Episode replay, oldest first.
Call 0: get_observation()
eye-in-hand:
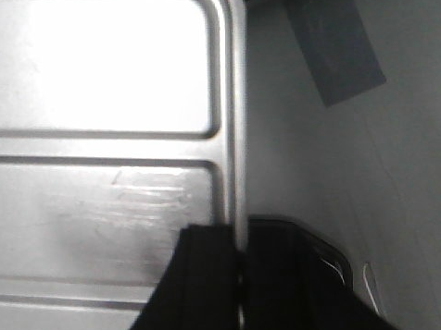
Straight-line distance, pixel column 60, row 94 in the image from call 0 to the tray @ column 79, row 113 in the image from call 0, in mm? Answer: As the crow flies, pixel column 60, row 94 in the image from call 0 to the tray @ column 79, row 113 in the image from call 0 is 7 mm.
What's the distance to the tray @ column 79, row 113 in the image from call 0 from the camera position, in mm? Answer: The estimated depth of the tray @ column 79, row 113 in the image from call 0 from the camera is 131 mm.
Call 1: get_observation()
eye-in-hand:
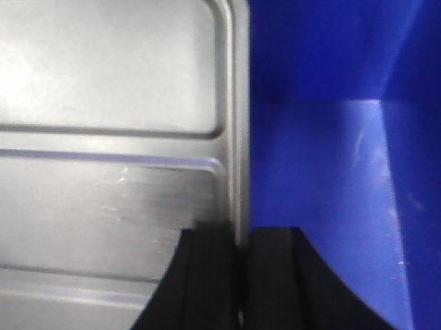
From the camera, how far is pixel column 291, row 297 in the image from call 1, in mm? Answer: Pixel column 291, row 297 in the image from call 1 sits 87 mm from the camera.
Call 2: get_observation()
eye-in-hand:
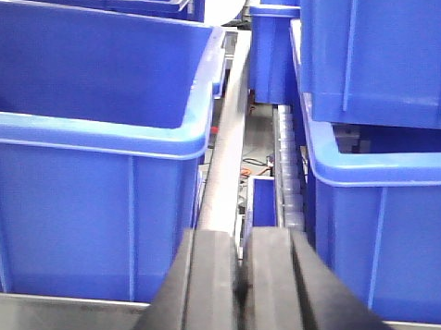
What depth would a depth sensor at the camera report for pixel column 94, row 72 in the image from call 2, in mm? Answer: Measured from the camera, pixel column 94, row 72 in the image from call 2 is 609 mm away.
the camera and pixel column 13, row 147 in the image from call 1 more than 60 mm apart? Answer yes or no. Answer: Yes.
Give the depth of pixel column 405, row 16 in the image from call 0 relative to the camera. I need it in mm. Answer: Pixel column 405, row 16 in the image from call 0 lies at roughly 911 mm from the camera.
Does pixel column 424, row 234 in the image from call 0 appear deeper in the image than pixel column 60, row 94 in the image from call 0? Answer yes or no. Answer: Yes.
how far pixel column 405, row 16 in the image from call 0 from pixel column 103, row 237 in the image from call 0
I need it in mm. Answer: distance from pixel column 405, row 16 in the image from call 0 to pixel column 103, row 237 in the image from call 0 is roughly 933 mm
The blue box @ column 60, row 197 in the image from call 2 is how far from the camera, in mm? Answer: The z-distance from the camera to the blue box @ column 60, row 197 in the image from call 2 is 331 mm.
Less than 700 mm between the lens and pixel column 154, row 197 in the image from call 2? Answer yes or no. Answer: Yes.
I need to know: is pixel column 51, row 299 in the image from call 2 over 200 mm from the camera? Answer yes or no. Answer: Yes.
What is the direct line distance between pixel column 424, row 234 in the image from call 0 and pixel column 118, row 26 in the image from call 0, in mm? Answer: The real-world distance between pixel column 424, row 234 in the image from call 0 and pixel column 118, row 26 in the image from call 0 is approximately 991 mm.
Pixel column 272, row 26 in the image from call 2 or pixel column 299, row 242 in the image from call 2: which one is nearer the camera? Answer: From the camera's viewpoint, the closer of pixel column 272, row 26 in the image from call 2 and pixel column 299, row 242 in the image from call 2 is pixel column 299, row 242 in the image from call 2.
